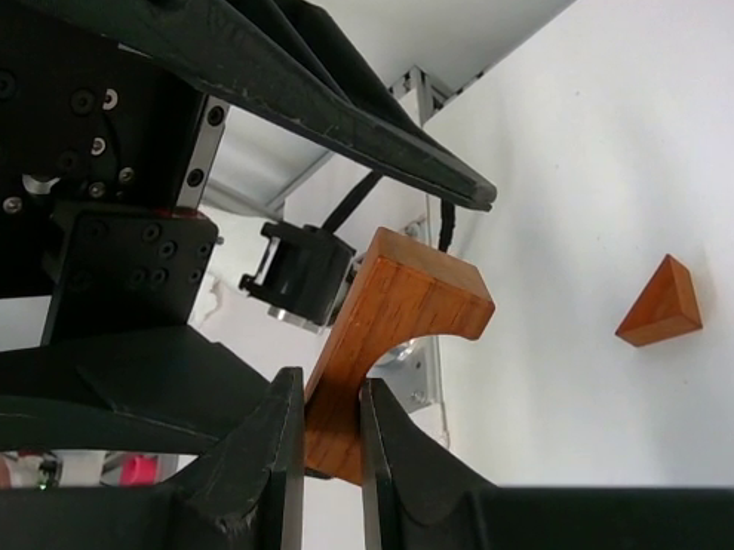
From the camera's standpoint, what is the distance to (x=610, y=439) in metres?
0.37

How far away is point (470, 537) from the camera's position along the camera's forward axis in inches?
1.47

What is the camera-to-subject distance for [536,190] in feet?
1.67

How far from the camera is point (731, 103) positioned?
40.2cm

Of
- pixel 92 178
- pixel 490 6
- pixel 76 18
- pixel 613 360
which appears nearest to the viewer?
pixel 76 18

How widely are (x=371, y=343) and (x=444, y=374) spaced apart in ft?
1.25

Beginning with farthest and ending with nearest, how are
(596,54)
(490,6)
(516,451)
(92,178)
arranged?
(490,6) → (596,54) → (516,451) → (92,178)

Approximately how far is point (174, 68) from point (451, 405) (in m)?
0.41

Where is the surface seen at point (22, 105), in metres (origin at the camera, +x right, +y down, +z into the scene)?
(-0.076, -0.037, 0.127)

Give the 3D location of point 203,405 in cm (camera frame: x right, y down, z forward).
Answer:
(-4.4, 3.5, 15.4)

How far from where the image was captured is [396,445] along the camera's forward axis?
0.09 m

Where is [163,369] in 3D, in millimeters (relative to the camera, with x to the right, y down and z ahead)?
(-58, 27, 163)

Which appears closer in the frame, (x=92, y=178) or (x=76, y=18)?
(x=76, y=18)

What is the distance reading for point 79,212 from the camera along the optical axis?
0.493 ft

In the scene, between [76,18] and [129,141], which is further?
[129,141]

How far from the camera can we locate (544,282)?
1.516ft

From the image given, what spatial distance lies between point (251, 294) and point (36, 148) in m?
0.33

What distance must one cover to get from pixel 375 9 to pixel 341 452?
0.65 metres

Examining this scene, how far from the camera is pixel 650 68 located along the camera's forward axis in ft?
1.52

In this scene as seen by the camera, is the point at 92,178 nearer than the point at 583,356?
Yes

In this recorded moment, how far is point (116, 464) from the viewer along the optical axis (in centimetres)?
100.1

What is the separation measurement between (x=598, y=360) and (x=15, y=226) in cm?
36.1

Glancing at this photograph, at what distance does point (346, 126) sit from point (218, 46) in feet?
0.10
